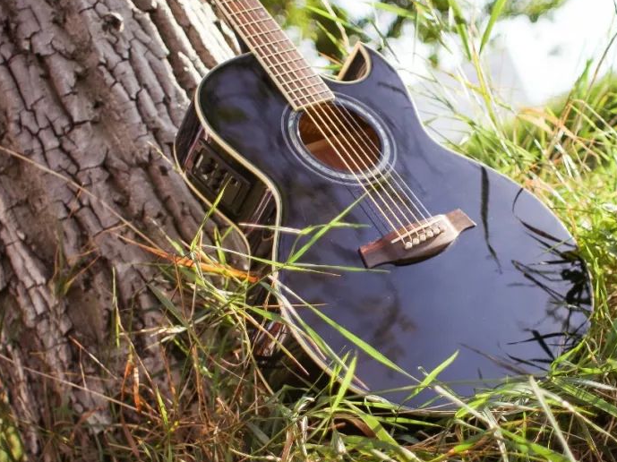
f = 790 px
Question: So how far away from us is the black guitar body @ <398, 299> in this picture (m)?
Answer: 0.779 metres

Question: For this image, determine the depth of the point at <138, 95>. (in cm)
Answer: 99.4 centimetres

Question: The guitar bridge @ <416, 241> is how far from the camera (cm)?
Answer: 80.7 centimetres

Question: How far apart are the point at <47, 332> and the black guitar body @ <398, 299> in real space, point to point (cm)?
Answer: 44.0 centimetres

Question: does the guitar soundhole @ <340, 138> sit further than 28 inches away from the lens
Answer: yes

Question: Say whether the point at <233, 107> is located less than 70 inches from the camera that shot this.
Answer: yes

